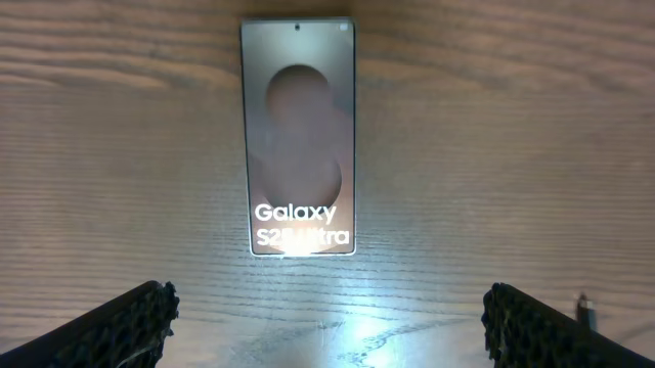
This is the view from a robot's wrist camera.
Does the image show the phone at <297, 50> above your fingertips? Yes.
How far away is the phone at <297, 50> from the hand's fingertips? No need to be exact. The fingertips are 173 millimeters from the phone at <297, 50>.
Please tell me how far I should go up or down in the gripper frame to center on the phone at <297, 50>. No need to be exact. The TCP, moving up or down in gripper coordinates to center on the phone at <297, 50>, needs to go 55 millimeters up.
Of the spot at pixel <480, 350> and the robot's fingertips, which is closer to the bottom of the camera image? The spot at pixel <480, 350> is nearer the bottom of the camera image than the robot's fingertips.
